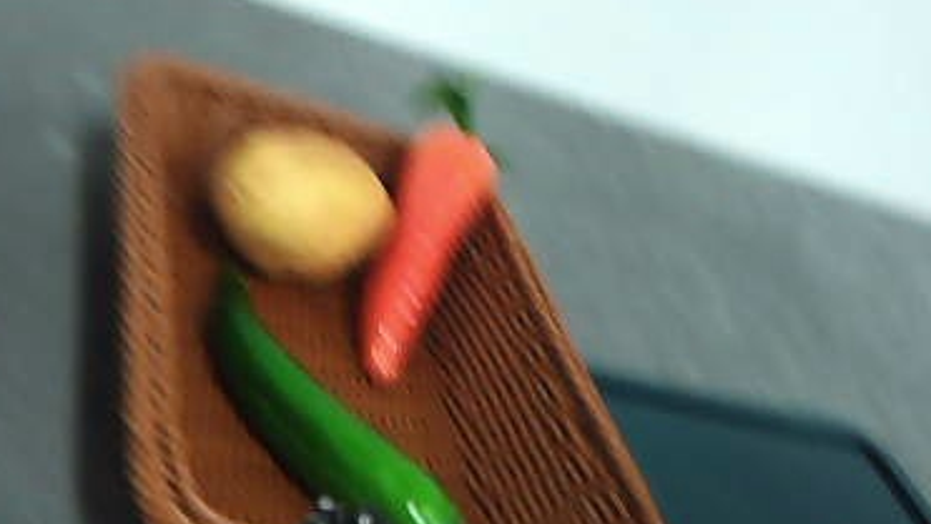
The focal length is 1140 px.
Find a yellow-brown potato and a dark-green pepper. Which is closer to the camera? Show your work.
Yellow-brown potato: at (302, 201), depth ~ 48.2 cm
Dark-green pepper: at (324, 424), depth ~ 40.8 cm
Comparison: 40.8 < 48.2
Closer: dark-green pepper
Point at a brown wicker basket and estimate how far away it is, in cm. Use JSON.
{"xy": [560, 505], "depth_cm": 43.1}
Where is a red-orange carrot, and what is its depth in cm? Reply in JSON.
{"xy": [420, 244], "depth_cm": 51.4}
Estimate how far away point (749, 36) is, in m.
0.902
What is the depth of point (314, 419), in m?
0.410
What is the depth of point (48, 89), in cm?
57.7
